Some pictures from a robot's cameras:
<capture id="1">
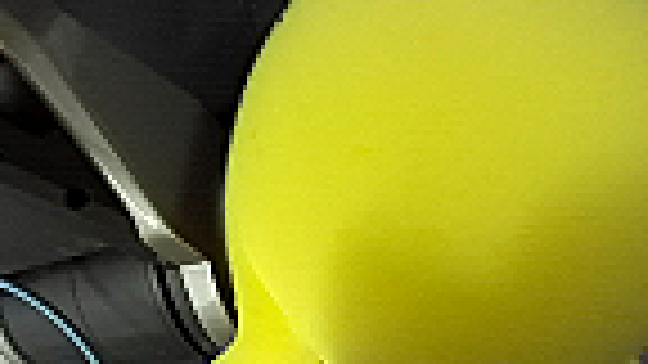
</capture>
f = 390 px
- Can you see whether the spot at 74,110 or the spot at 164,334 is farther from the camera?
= spot at 164,334
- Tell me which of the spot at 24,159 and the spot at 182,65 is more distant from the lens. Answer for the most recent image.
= spot at 182,65
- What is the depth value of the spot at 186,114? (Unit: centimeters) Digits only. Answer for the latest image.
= 18.0
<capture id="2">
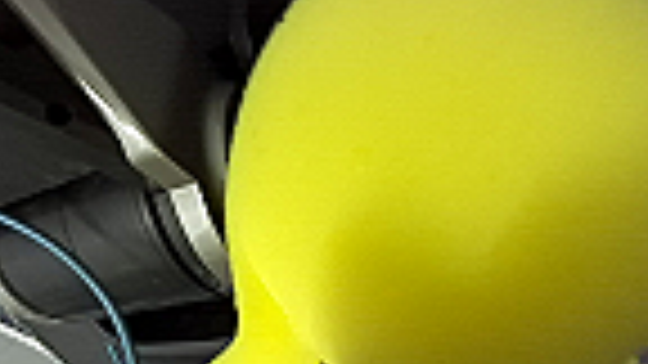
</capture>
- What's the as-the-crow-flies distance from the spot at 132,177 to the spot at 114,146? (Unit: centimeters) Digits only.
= 1.7
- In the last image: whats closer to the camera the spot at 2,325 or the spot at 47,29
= spot at 47,29
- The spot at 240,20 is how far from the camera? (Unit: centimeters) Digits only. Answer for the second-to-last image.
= 25.9
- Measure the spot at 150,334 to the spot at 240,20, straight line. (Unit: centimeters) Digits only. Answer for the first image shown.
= 19.9
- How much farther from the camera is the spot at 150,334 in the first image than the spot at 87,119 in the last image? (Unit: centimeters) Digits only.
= 4.0
